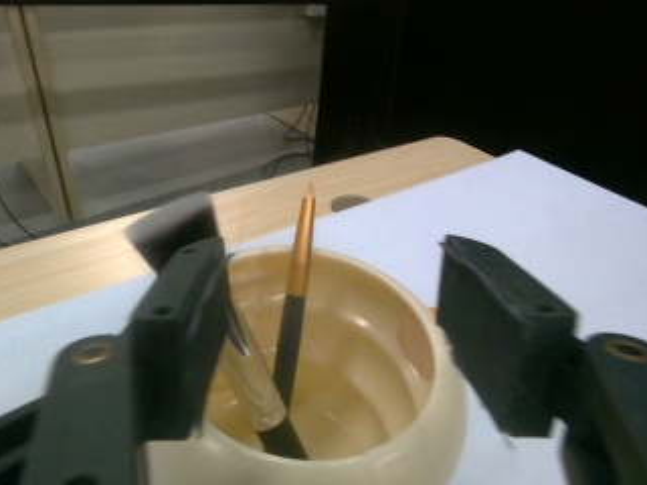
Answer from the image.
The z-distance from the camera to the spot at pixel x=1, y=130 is 108.7 centimetres.
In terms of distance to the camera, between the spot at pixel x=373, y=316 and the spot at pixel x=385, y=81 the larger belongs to the spot at pixel x=385, y=81.
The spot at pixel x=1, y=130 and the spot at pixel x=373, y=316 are 130.8 centimetres apart.
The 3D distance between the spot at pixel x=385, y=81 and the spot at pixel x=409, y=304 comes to 133.4 centimetres.
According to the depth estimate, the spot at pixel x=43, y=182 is 127.3 centimetres from the camera.
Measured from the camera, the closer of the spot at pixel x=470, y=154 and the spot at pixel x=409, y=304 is the spot at pixel x=409, y=304.
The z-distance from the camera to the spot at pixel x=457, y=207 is 41.0 centimetres.
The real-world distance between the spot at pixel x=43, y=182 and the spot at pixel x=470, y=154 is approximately 125.9 centimetres.
